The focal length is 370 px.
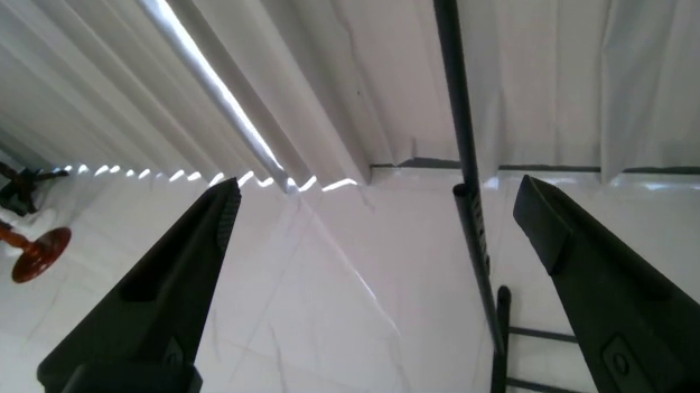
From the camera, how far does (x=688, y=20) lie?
87.9 cm

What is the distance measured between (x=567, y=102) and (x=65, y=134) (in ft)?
9.05

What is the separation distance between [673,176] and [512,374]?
2.713ft

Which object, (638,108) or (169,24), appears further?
(169,24)

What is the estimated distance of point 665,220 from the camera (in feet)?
3.59

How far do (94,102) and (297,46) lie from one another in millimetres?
1295

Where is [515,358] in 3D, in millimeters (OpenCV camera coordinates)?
(465, 457, 1009)

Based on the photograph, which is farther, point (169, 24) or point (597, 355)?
point (169, 24)

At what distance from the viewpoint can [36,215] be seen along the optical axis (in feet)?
8.35

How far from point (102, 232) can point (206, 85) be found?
1338 mm

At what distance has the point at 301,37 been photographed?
3.990 feet

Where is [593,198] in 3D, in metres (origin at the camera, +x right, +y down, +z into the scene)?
(0.820, 0.008, 1.215)

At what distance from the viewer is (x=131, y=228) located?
2.05 meters

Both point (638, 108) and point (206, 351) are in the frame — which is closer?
point (638, 108)

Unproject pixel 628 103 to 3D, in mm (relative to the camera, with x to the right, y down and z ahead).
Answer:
(821, -274, 1059)

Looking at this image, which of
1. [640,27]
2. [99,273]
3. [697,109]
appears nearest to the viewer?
[640,27]

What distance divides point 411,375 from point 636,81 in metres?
1.06

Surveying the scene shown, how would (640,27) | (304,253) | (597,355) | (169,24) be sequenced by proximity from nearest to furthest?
(597,355) < (640,27) < (169,24) < (304,253)

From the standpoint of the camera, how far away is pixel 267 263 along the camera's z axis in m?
1.55

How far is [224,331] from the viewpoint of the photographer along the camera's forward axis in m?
1.41

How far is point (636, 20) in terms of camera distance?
0.91 metres

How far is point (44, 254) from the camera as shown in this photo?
2.17 metres

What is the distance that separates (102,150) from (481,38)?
2.39 meters
